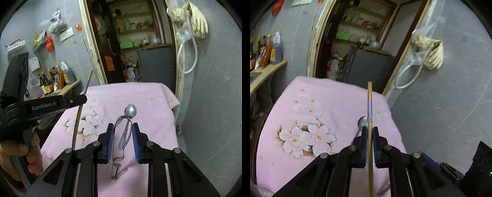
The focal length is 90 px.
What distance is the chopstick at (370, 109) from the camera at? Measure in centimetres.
14.5
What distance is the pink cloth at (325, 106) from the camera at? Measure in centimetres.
30.3
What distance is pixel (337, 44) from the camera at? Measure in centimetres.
149.2
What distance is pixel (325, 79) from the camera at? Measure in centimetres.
40.1
